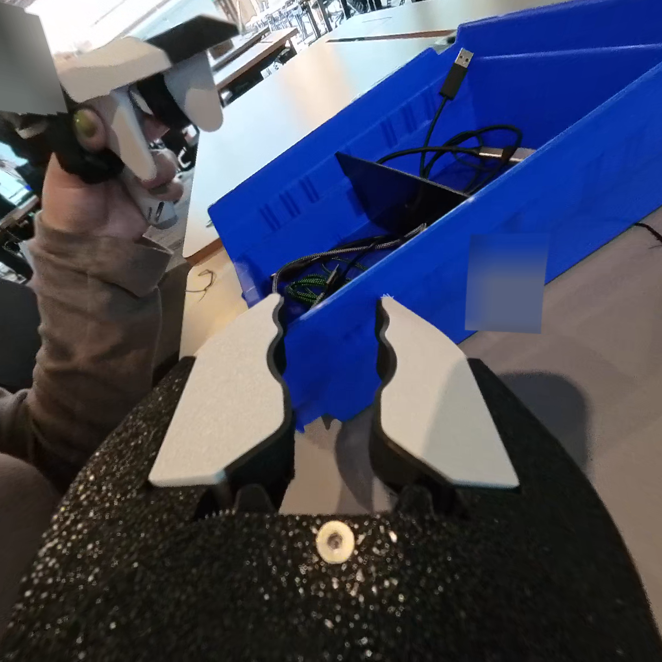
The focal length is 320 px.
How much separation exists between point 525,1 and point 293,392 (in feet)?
2.36

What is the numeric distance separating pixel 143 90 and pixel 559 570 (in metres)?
0.31

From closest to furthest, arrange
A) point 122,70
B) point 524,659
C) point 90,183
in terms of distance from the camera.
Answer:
point 524,659 → point 122,70 → point 90,183

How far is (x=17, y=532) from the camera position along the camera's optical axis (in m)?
0.19

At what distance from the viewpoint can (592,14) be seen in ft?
0.63

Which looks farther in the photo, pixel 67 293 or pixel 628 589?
pixel 67 293

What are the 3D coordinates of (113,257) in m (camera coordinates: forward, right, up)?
(0.244, -0.169, 0.057)

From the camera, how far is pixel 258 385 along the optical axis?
0.274 feet

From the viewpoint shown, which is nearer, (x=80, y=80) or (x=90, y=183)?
(x=80, y=80)

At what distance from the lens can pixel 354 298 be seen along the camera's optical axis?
13.9cm

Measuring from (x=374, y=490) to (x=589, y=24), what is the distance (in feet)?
1.04

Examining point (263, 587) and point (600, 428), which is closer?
point (263, 587)

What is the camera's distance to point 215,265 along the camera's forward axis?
1.467 feet

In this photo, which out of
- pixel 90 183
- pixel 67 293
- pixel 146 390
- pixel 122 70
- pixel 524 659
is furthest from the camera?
pixel 146 390

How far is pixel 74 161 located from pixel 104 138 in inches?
0.88

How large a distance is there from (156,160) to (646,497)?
13.13 inches

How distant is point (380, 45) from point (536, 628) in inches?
40.01

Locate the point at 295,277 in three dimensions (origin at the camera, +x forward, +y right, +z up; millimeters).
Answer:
(325, -38, 55)

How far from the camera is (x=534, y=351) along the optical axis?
0.18 m

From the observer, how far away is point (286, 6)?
4820 millimetres

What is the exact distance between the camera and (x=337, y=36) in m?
1.10

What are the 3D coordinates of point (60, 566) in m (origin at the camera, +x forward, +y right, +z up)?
(0.051, -0.043, -0.037)

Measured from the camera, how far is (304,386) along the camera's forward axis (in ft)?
0.54
